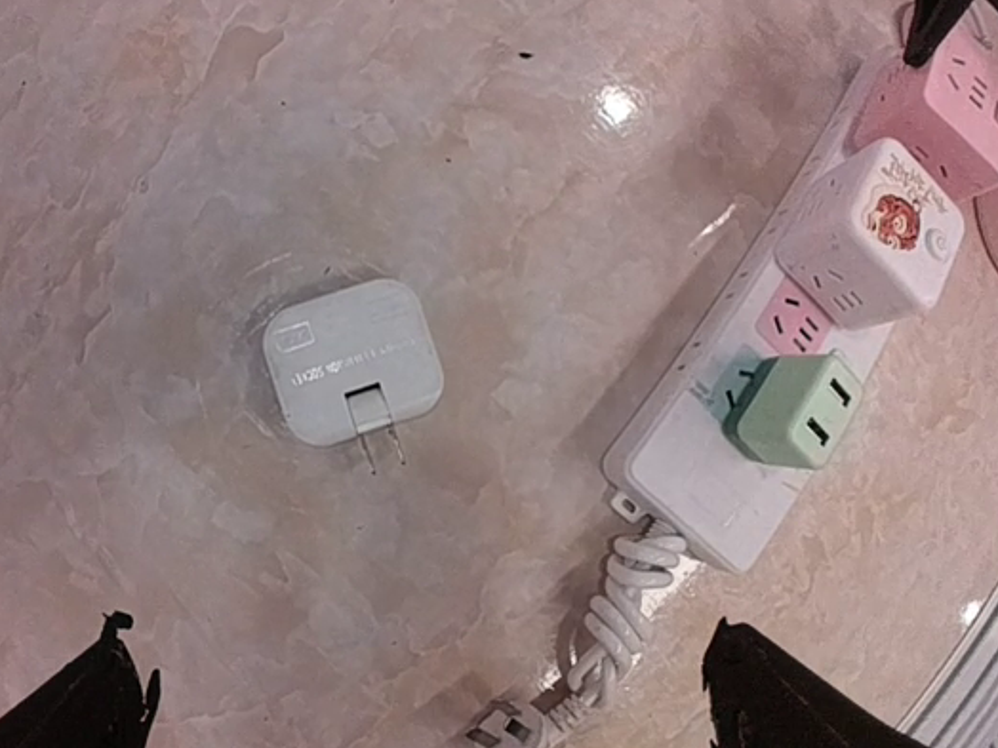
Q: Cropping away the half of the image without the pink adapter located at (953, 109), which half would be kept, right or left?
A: right
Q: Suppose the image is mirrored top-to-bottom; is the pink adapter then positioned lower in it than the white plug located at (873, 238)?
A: yes
